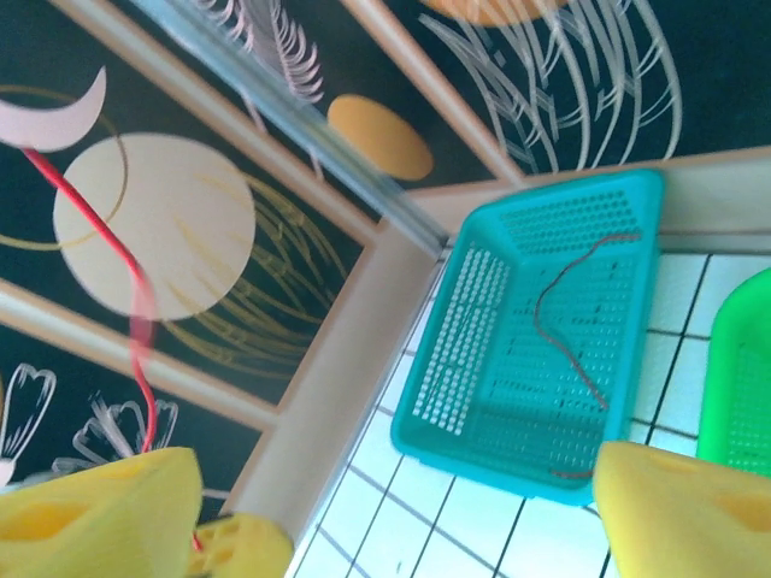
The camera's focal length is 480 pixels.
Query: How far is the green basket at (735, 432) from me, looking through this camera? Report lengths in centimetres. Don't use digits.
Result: Thirty-five centimetres.
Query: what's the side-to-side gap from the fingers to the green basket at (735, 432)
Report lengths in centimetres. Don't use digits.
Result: Right by twenty-six centimetres.
